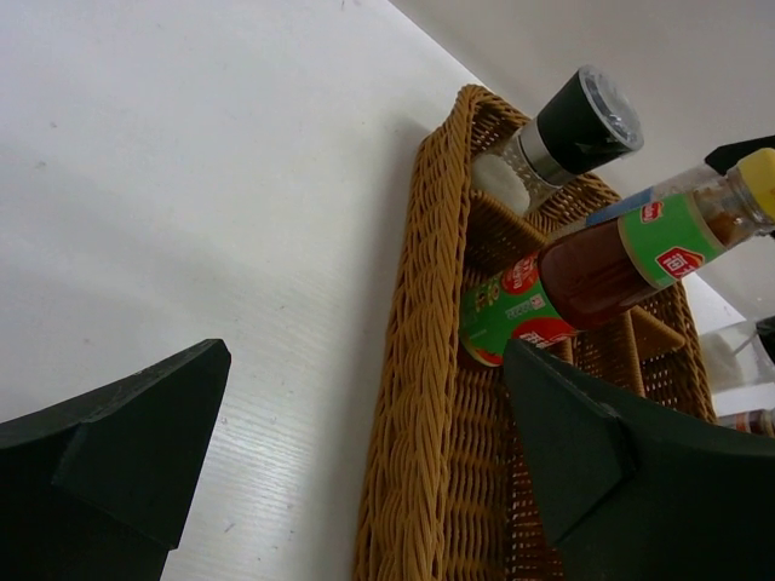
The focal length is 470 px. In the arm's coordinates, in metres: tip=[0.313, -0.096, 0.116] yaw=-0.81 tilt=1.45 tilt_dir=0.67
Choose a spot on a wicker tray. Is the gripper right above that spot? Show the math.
Wicker tray: pixel (426, 519)
Going straight down, the gripper lands at: (237, 424)
Error right in the image ≈ 0.060 m
Error up in the image ≈ -0.043 m
Image right, in the arm's axes = (cos(yaw), sin(yaw)) = (cos(-0.81), sin(-0.81)) = (0.689, -0.724)
Image up, in the arm's axes = (-sin(yaw), cos(yaw)) = (0.724, 0.689)
Move = error right * image right + error up * image up = 0.060 * (0.689, -0.724) + (-0.043) * (0.724, 0.689) = (0.010, -0.073) m
New position = tip + move = (0.313, -0.096) + (0.010, -0.073) = (0.323, -0.169) m
Length of the move = sqrt(0.010^2 + (-0.073)^2) = 0.074 m
Lined up (within 0.02 m)? 0.074 >= 0.02, so no
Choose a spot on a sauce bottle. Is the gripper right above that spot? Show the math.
Sauce bottle: pixel (598, 271)
Going straight down, the gripper lands at: (237, 424)
Error right in the image ≈ 0.124 m
Error up in the image ≈ 0.066 m
Image right, in the arm's axes = (cos(yaw), sin(yaw)) = (cos(-0.81), sin(-0.81)) = (0.689, -0.724)
Image up, in the arm's axes = (-sin(yaw), cos(yaw)) = (0.724, 0.689)
Move = error right * image right + error up * image up = 0.124 * (0.689, -0.724) + 0.066 * (0.724, 0.689) = (0.133, -0.044) m
New position = tip + move = (0.313, -0.096) + (0.133, -0.044) = (0.446, -0.140) m
Length of the move = sqrt(0.133^2 + (-0.044)^2) = 0.140 m
Lined up (within 0.02 m)? 0.140 >= 0.02, so no
